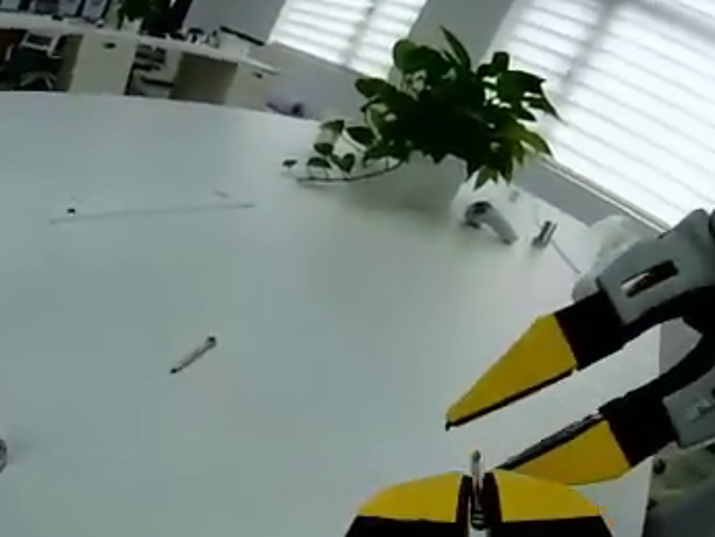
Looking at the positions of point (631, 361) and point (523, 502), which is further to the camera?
point (631, 361)

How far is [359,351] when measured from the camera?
0.38 m

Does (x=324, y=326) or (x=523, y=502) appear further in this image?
(x=324, y=326)

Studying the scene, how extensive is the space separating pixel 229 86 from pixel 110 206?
2894mm

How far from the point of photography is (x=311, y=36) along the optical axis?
350.0 cm

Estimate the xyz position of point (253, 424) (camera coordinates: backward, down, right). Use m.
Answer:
(-0.268, 0.098, -0.071)

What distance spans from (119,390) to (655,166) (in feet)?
8.03

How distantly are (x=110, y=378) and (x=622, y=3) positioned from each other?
9.221ft

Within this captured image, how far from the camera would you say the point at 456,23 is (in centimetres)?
255.5

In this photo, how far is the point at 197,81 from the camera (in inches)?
128.02

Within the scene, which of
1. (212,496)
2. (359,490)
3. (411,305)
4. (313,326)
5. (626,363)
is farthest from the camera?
(626,363)

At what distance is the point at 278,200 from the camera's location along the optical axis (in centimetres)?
63.8

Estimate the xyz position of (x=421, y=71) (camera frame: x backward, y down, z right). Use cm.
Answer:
(-81.6, -39.6, 11.2)

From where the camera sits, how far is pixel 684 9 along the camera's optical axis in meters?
1.64

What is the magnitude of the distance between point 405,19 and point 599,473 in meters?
3.37

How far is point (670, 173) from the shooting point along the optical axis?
1840mm

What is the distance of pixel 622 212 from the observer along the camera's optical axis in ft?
6.59

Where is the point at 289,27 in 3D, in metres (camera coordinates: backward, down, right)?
(-3.672, -2.217, -0.762)

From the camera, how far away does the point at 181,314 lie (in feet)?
1.12

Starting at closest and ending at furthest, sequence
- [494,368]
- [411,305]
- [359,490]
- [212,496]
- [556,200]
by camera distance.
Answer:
[494,368] → [212,496] → [359,490] → [411,305] → [556,200]

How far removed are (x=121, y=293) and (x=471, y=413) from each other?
310 millimetres

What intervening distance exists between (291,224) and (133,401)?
360mm

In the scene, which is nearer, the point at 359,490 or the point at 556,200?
the point at 359,490
